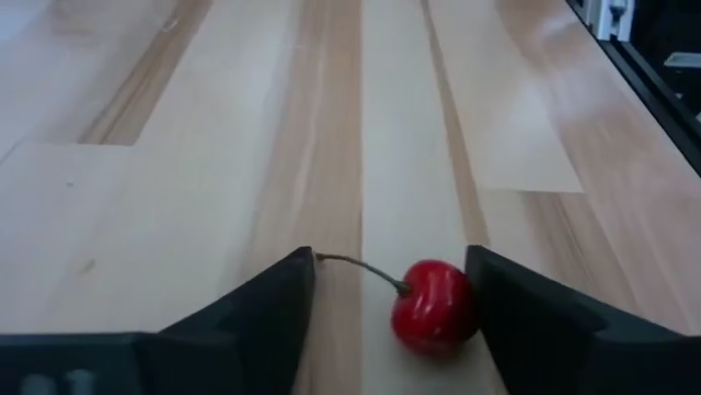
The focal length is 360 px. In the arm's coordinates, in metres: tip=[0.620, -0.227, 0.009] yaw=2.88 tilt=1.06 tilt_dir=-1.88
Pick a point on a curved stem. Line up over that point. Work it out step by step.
Curved stem: pixel (400, 285)
Where the gripper would land: (385, 267)
Offset right in the image ≈ 0.002 m
Offset up in the image ≈ -0.012 m
Image right, in the arm's axes = (cos(yaw), sin(yaw)) = (cos(2.88), sin(2.88)) = (-0.966, 0.259)
Image up, in the arm's axes = (-sin(yaw), cos(yaw)) = (-0.259, -0.966)
Move = offset right × image right + offset up × image up = 0.002 × (-0.966, 0.259) + (-0.012) × (-0.259, -0.966) = (0.001, 0.012) m
New position = tip + move = (0.620, -0.227) + (0.001, 0.012) = (0.621, -0.215) m
Distance to move = √(0.001² + 0.012²) = 0.012 m
Lined up already (within 0.02 m)? 0.012 < 0.02, so yes
